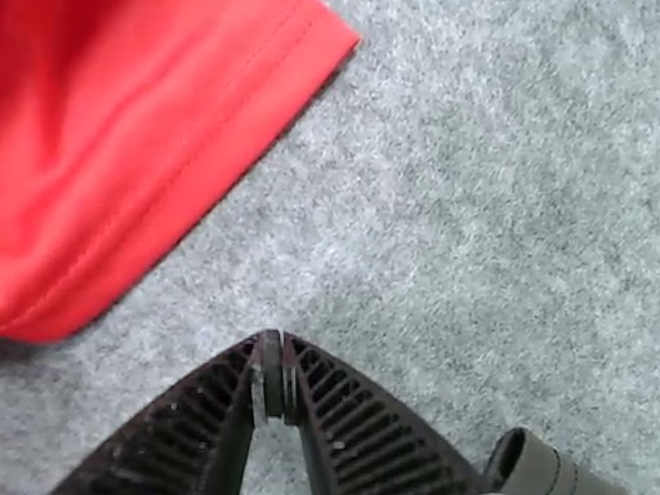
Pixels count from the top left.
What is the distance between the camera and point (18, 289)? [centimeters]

12.4 cm

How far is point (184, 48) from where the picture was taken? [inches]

5.9 in

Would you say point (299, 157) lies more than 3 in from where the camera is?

yes

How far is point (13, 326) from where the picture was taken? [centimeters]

12.6 cm

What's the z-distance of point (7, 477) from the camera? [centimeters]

14.0 cm

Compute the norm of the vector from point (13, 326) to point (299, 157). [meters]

0.082 m

